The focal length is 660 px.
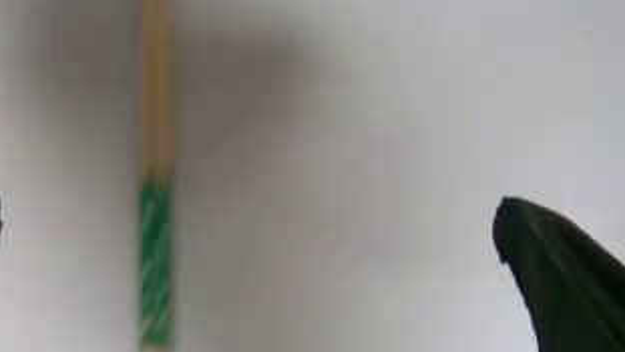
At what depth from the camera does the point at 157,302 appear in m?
0.267

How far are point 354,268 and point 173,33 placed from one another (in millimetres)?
127

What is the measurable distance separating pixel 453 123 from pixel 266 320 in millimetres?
116

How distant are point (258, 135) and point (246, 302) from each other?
2.80 inches

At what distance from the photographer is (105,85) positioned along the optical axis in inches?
10.78

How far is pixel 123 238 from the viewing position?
269 mm

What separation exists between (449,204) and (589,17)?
0.339 ft

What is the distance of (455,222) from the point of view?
292 millimetres

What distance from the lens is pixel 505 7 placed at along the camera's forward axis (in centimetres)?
30.9

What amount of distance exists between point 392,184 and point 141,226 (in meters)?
0.108

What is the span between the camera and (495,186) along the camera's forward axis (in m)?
0.297

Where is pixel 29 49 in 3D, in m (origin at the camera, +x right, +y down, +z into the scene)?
(-0.120, -0.054, 0.269)

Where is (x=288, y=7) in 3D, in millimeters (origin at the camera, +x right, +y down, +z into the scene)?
(-11, -73, 294)

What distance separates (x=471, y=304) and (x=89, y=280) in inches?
6.36

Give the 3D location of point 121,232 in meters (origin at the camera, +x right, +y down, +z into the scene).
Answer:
(-0.080, 0.024, 0.269)

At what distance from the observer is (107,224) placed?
26.8 centimetres

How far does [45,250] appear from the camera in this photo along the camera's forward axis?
0.863 feet

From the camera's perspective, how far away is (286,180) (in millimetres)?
283
